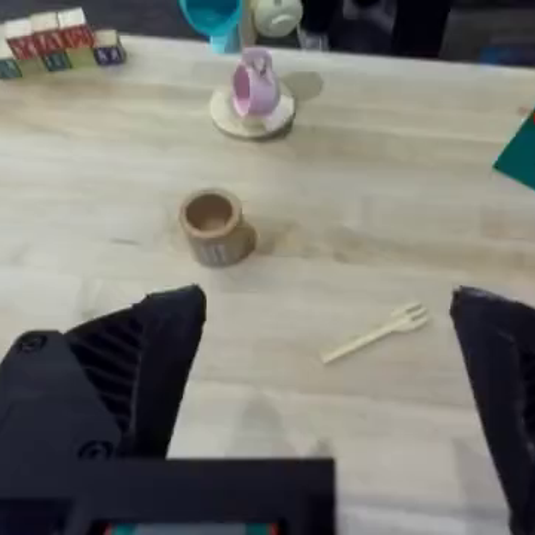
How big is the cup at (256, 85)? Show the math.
Physical span: about 6.6 cm
Opposite edges: (256, 48), (256, 115)
Apparent span = 115 - 48 = 67 px
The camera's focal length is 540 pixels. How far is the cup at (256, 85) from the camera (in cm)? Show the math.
Depth = focal length * physical span / apparent span = 540 * 6.6 / 67 = 53.2 cm
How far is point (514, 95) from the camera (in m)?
0.671
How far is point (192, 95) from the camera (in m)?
0.662
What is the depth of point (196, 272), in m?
0.538
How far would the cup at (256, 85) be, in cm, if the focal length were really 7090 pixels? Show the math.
Depth = focal length * physical span / apparent span = 7090 * 6.6 / 67 = 698.4 cm
